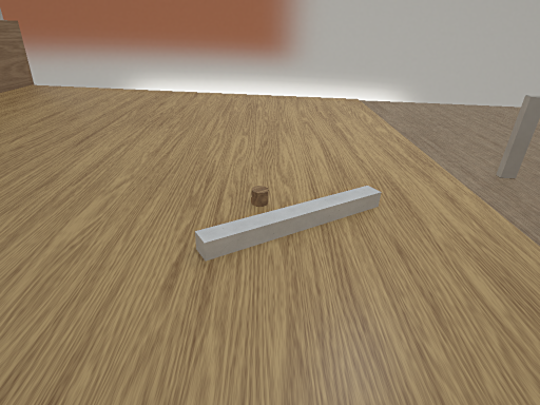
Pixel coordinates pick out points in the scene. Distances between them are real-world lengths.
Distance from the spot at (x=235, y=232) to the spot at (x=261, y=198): 10.1 cm
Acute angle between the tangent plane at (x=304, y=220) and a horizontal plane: 89 degrees
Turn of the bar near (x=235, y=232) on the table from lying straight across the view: 32 degrees
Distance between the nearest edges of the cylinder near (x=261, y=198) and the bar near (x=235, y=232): 4.8 cm
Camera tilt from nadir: 63 degrees
